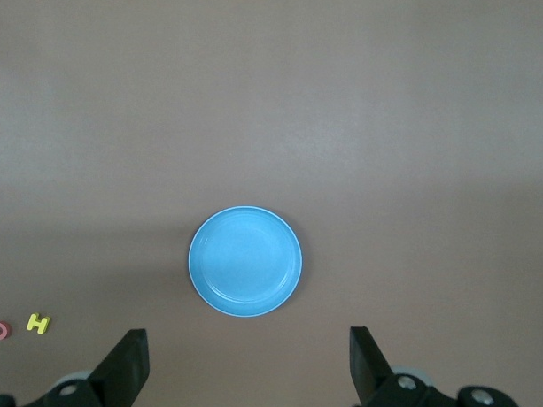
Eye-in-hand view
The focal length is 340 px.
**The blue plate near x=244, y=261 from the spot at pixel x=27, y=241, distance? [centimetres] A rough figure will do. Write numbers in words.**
thirty-nine centimetres

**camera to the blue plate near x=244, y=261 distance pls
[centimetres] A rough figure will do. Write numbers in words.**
sixty-one centimetres

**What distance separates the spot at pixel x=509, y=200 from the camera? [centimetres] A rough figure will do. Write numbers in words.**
sixty-two centimetres

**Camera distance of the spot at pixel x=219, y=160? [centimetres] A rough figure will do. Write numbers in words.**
sixty centimetres

